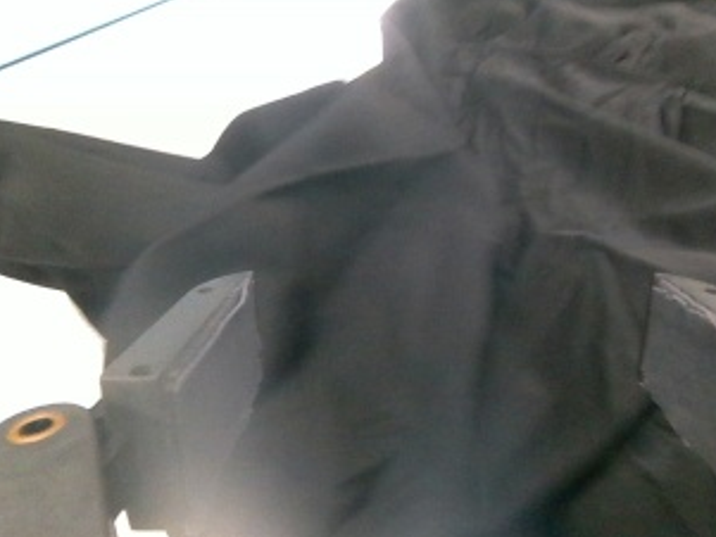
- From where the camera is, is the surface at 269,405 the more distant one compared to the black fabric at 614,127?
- No.
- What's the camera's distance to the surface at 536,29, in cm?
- Approximately 28.3 centimetres.
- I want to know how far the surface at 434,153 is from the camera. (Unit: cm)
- Maybe 22.3 centimetres.
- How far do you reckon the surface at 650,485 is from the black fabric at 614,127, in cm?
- Roughly 15.0 centimetres.
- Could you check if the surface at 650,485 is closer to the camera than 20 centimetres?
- Yes.
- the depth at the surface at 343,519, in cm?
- Roughly 13.3 centimetres from the viewpoint.
